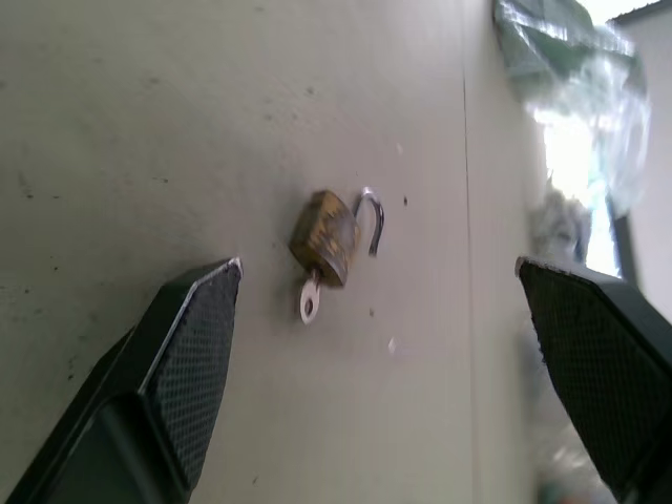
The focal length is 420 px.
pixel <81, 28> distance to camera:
8.7 cm
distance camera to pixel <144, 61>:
9.8 cm
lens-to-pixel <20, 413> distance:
7.0 cm
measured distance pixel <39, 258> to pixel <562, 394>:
10.3 cm
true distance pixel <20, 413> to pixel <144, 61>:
7.9 cm
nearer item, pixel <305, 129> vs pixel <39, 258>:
pixel <39, 258>
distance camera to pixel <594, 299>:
7.1 cm
